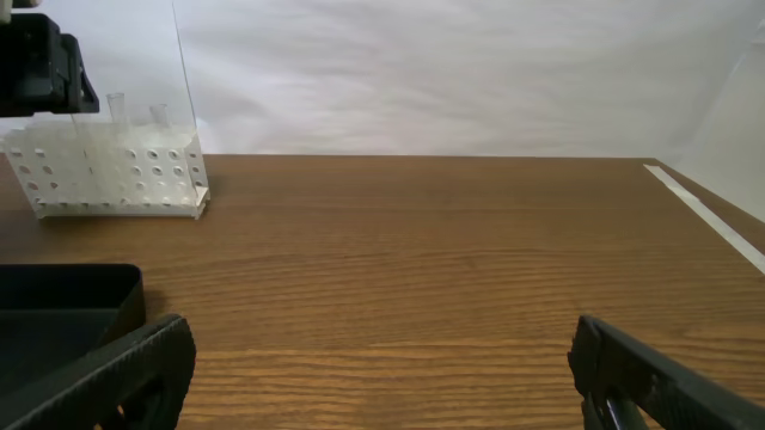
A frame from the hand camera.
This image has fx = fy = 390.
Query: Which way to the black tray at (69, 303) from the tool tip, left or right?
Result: left
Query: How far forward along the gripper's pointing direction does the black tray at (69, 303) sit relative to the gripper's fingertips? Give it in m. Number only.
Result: 0.143
